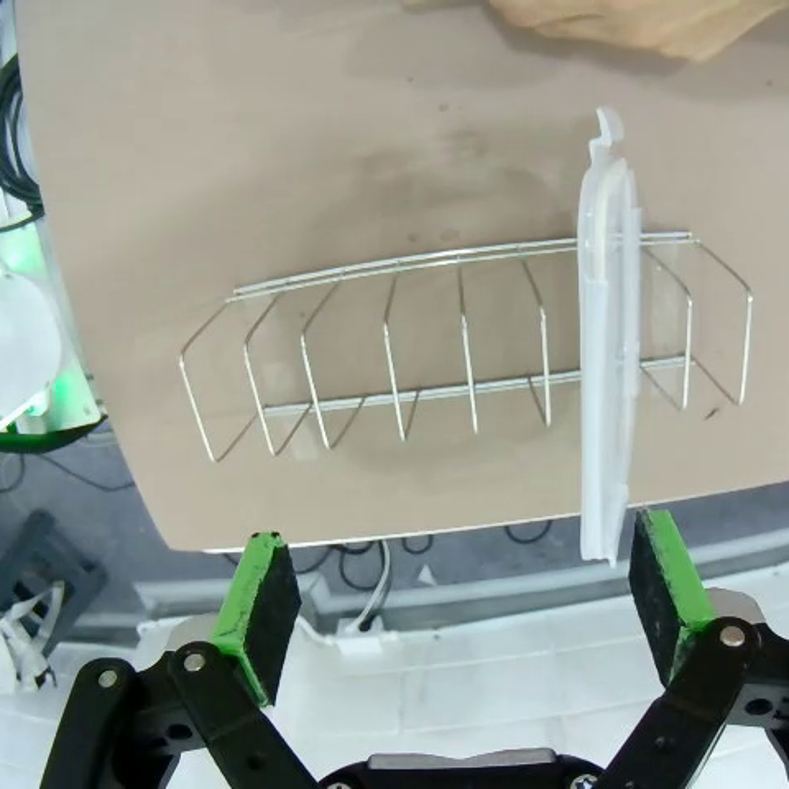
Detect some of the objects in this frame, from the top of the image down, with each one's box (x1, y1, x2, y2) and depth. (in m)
- white plastic lid: [577, 107, 641, 565]; 0.212 m
- metal wire rack: [178, 232, 754, 462]; 0.401 m

